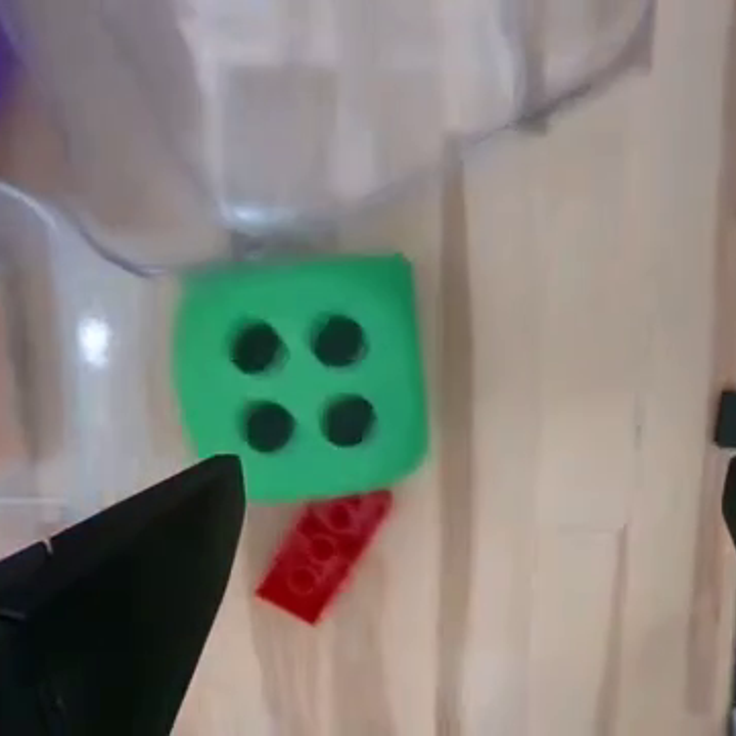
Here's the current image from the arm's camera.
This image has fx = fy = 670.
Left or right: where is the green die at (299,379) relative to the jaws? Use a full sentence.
The lateral correction needed for the green die at (299,379) is to the left.
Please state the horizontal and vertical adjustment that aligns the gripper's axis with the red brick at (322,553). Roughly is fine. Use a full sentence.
You point straight at the red brick at (322,553) after moving 57 millimeters left and 111 millimeters down.
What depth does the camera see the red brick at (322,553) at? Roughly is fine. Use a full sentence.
The estimated depth of the red brick at (322,553) from the camera is 280 millimeters.
